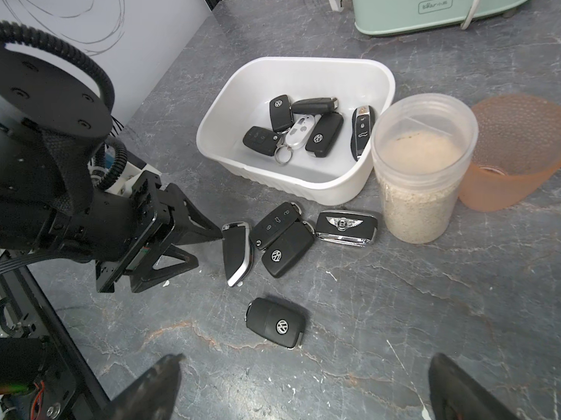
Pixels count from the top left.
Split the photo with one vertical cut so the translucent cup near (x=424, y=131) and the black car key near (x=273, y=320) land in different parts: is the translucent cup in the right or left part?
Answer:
Right
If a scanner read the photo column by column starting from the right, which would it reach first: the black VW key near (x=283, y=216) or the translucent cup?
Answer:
The translucent cup
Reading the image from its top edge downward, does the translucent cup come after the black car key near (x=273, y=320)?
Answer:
No
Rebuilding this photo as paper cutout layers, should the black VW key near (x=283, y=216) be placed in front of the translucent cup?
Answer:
No
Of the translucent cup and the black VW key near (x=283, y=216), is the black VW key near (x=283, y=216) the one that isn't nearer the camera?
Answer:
Yes
